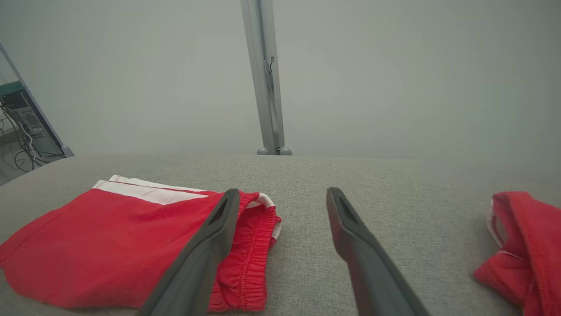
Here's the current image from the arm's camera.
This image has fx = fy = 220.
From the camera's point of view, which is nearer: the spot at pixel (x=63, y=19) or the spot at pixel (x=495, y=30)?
The spot at pixel (x=495, y=30)
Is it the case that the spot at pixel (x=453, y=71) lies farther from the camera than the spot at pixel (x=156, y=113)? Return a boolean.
False
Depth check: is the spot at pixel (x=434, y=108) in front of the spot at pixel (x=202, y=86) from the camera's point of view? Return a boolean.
True
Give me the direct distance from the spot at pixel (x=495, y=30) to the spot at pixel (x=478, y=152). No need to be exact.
29 cm
